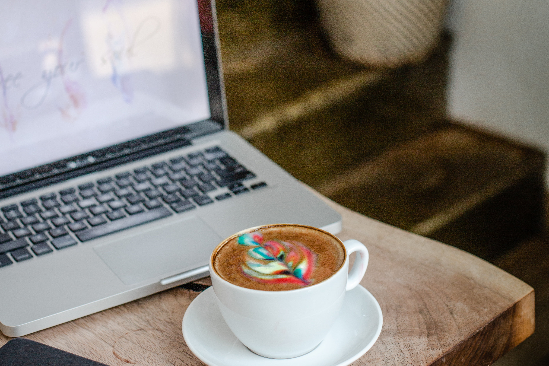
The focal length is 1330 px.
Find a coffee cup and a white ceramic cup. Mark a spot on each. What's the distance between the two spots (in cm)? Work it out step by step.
Coffee cup: pixel (284, 287), depth ≈ 98.8 cm
White ceramic cup: pixel (287, 307), depth ≈ 96.9 cm
Offset across the image ≈ 1.3 cm
Depth offset = 98.8 - 96.9 = 1.9 cm
Straight-line distance = √(offset across the image² + depth offset²) = √(1.3² + 1.9²) = 2.3 cm
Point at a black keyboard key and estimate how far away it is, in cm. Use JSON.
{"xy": [125, 224], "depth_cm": 116.7}
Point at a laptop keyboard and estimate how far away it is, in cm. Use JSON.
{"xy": [109, 206], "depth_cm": 118.8}
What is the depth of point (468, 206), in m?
2.15
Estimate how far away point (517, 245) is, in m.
2.27
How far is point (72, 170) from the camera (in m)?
1.23
